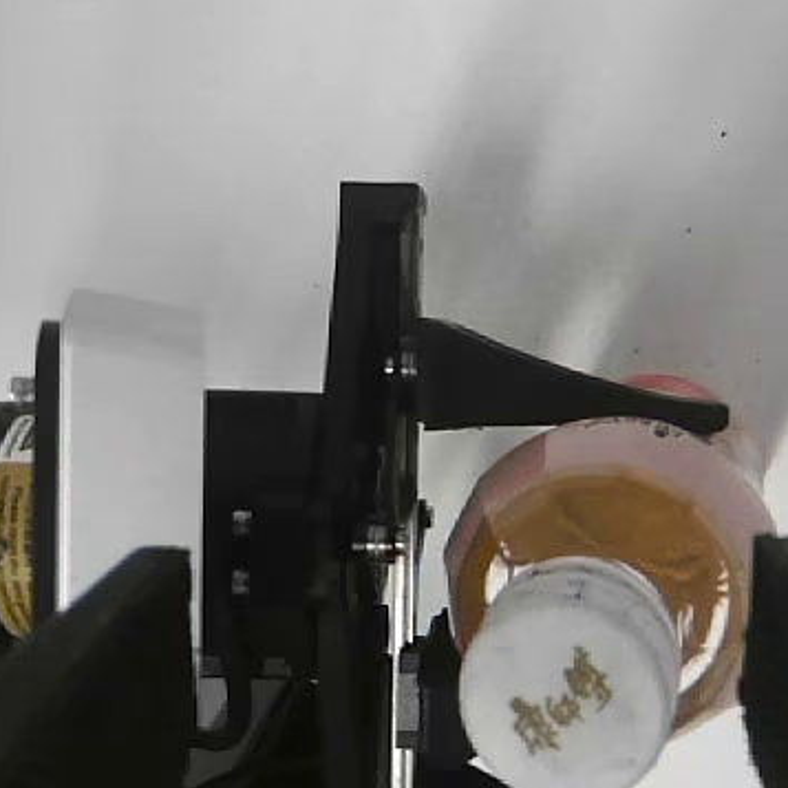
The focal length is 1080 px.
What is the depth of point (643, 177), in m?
0.347
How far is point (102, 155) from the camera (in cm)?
39.2
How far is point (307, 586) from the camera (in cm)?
20.8
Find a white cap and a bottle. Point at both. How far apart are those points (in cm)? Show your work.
White cap: pixel (570, 676), depth ≈ 13.6 cm
Bottle: pixel (623, 656), depth ≈ 13.6 cm
Gap in the image plane ≈ 0.7 cm
Depth gap = 13.6 - 13.6 = 0.0 cm
Distance = sqrt(gap in the image plane^2 + depth gap^2) = sqrt(0.7^2 + 0.0^2) = 0.7 cm
